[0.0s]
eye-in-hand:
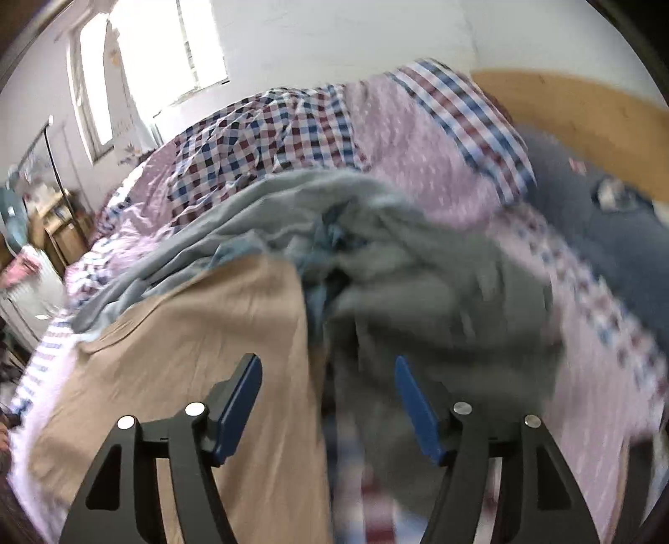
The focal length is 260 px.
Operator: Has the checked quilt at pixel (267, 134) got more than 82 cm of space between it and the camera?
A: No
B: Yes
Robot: A: No
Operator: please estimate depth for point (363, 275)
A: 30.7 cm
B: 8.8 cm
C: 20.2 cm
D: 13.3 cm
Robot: A: 30.7 cm
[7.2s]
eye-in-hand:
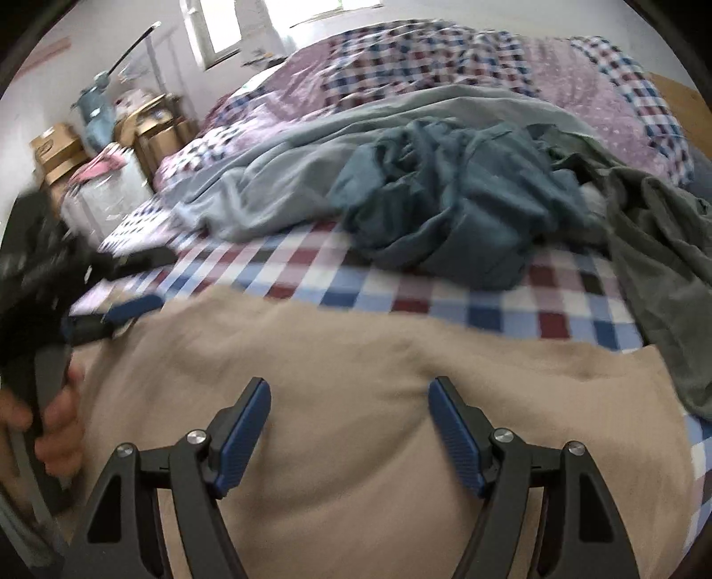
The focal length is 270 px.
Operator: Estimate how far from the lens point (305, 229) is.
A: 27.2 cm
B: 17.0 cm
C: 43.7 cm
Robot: A: 27.2 cm
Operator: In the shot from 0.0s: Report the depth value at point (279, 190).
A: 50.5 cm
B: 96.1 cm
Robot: A: 50.5 cm
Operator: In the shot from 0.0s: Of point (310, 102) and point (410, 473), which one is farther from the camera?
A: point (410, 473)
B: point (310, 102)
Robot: B: point (310, 102)
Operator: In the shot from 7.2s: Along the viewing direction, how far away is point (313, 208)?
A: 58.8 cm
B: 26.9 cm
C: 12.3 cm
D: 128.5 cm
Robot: B: 26.9 cm
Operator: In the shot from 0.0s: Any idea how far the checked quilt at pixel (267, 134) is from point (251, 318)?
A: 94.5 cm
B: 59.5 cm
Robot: B: 59.5 cm
